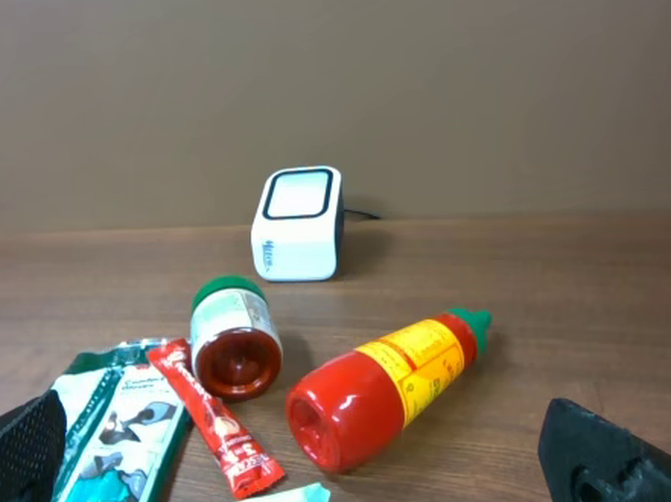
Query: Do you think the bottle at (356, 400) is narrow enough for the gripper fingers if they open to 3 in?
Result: Yes
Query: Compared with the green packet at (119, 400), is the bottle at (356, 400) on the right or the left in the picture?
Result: Right
